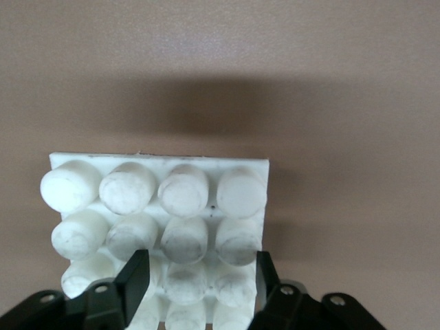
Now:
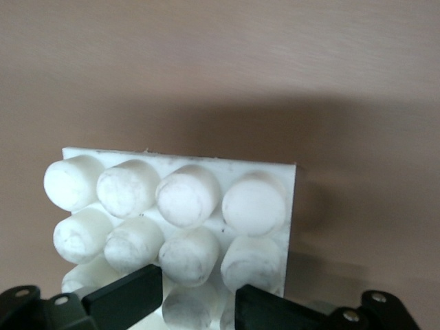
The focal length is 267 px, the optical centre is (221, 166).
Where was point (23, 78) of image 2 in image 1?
out of view
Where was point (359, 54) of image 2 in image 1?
out of view
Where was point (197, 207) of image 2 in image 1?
moved
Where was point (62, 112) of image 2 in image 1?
out of view
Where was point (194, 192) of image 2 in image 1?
moved
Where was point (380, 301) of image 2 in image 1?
on the gripper
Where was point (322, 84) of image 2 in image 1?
out of view
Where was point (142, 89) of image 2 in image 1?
out of view
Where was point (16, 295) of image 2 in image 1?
on the gripper
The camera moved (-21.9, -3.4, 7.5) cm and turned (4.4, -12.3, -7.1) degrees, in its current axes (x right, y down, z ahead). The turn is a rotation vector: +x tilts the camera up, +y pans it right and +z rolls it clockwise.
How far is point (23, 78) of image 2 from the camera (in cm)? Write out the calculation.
Same point in image 1: out of view, so can't triangulate
Estimated depth: about 15.3 cm
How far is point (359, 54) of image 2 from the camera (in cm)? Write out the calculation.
Same point in image 1: out of view, so can't triangulate
Estimated depth: about 10.8 cm
